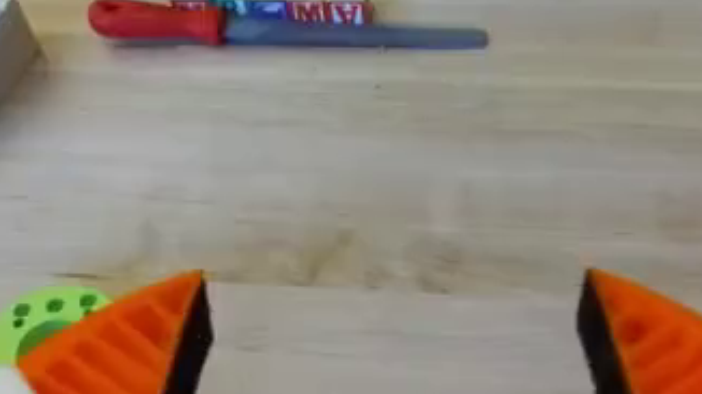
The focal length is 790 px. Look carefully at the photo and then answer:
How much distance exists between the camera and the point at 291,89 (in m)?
0.599

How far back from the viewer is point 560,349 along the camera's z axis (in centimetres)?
44.6

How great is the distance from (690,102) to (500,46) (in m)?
0.145

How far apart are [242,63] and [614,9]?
0.974ft

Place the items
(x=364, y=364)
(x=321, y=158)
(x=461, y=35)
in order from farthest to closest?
(x=461, y=35), (x=321, y=158), (x=364, y=364)

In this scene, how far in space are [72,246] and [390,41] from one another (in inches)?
10.99

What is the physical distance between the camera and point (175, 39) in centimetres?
63.5

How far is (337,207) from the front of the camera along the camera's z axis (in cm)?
52.4

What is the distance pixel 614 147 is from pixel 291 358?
0.867 ft

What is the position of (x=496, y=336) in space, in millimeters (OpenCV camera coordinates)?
(85, 82, 454)

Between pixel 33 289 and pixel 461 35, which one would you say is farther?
pixel 461 35

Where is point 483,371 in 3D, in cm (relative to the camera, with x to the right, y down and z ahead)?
(7.6, 10.0, 44.2)

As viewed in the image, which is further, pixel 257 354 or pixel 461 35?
pixel 461 35

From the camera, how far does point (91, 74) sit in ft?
2.056

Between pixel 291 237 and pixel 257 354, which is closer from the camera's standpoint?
pixel 257 354

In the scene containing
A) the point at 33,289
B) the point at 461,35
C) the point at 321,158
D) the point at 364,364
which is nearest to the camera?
the point at 364,364

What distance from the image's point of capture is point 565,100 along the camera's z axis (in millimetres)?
570

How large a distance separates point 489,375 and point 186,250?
20.9 centimetres

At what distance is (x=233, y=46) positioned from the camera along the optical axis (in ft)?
2.082

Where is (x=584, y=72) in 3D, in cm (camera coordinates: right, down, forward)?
(17.4, -9.3, 58.8)

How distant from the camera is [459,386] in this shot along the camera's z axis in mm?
437

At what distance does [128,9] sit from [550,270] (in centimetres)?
37.7

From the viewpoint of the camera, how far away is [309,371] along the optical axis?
450 mm
